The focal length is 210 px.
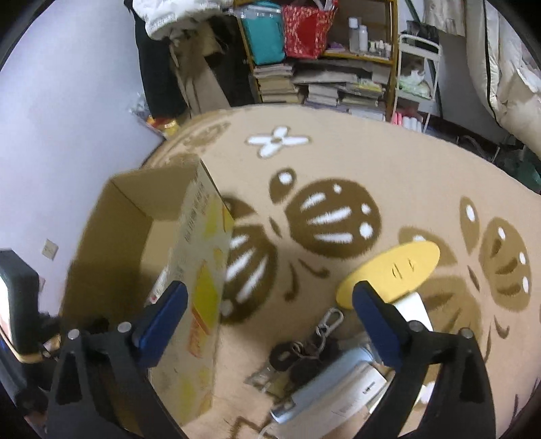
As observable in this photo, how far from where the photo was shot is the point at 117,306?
200 millimetres

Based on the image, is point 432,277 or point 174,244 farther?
point 432,277

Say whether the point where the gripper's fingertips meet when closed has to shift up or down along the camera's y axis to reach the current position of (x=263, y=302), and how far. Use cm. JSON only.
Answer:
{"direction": "down", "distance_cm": 4.7}

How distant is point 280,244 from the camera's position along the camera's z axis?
23.9cm

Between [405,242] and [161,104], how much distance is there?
1.094 m

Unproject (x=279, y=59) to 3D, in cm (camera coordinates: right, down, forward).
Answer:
(3.8, -73.7, 71.8)

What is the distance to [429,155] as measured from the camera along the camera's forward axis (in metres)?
0.272

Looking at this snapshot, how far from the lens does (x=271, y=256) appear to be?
0.234 meters

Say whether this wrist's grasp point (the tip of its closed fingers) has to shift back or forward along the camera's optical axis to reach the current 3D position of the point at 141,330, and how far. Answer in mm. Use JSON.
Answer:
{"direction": "back", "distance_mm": 67}

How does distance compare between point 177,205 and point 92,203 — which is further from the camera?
point 92,203

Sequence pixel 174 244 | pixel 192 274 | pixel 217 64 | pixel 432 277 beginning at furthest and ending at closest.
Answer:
pixel 217 64, pixel 432 277, pixel 192 274, pixel 174 244

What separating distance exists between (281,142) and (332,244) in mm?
197

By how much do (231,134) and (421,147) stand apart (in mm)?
363

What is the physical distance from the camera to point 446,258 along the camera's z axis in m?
0.185

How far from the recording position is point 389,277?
18.7cm

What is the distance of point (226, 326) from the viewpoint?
0.203m

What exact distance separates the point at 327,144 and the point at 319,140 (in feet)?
0.052

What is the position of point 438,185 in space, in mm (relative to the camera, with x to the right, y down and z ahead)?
(255, -59, 237)

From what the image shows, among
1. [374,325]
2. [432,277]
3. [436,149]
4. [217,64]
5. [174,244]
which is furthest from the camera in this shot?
[217,64]

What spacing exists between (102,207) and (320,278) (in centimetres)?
26.7

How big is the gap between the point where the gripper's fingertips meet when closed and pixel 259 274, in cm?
10.0

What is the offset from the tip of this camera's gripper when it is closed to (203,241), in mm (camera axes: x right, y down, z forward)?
(-62, -20, 53)

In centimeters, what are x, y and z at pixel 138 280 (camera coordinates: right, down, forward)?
(-18.4, 8.0, 24.1)

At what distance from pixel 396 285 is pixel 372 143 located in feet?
0.766

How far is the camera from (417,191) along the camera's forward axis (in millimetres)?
238

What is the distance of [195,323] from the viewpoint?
15.7 centimetres

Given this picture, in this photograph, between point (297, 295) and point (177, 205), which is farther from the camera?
point (177, 205)
